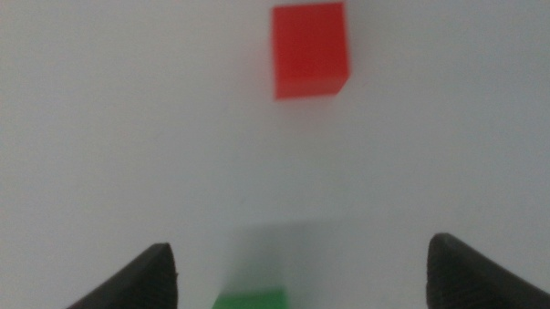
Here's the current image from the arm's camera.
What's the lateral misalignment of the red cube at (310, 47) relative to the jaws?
Right 0.8 cm.
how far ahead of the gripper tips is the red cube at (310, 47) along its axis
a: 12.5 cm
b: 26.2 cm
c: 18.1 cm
c
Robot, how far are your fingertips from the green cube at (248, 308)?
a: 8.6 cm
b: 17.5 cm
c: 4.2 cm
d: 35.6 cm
b
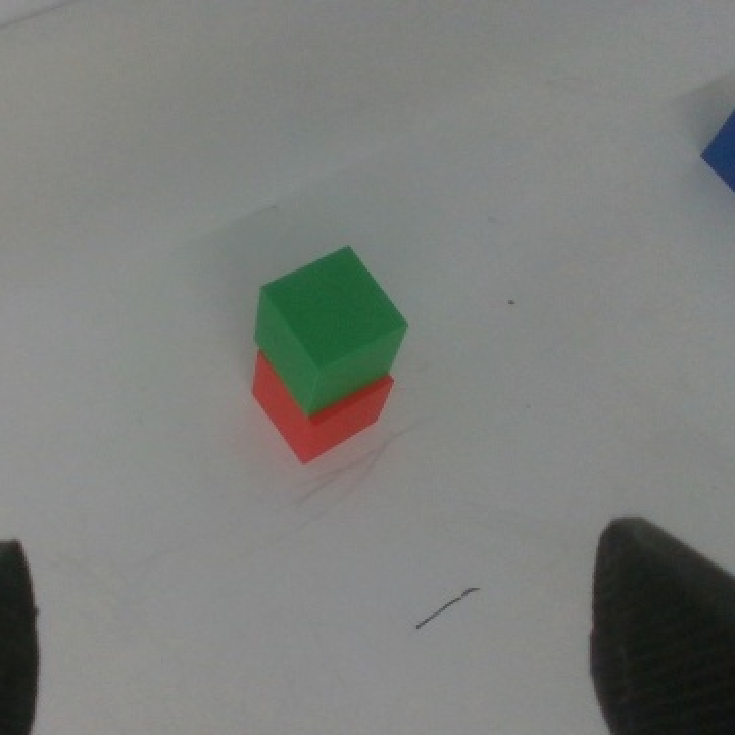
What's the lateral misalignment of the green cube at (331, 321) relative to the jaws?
Right 1.4 cm.
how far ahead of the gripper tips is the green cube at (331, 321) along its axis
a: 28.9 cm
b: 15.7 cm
a
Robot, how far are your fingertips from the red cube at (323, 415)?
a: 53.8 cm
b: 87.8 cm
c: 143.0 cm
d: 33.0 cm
d
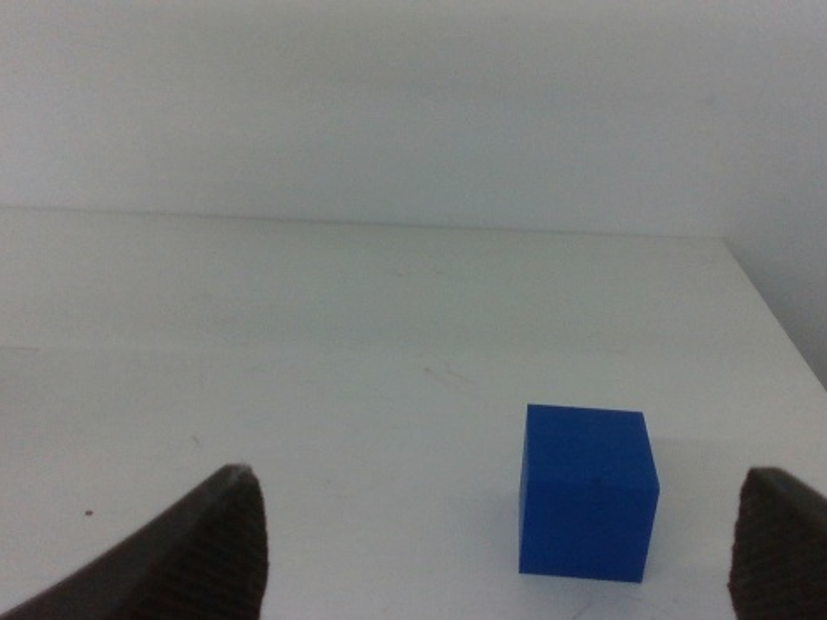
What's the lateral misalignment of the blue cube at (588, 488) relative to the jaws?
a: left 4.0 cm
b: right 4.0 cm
b
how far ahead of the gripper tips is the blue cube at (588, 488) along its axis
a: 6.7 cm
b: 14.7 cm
b
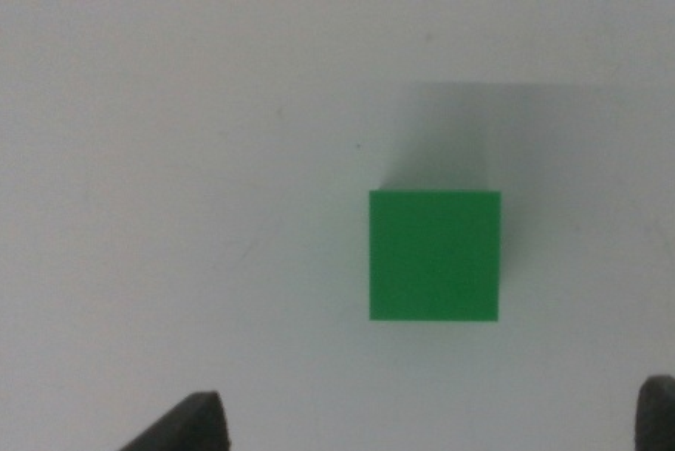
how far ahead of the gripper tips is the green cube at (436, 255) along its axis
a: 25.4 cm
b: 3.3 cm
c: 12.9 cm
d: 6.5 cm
c
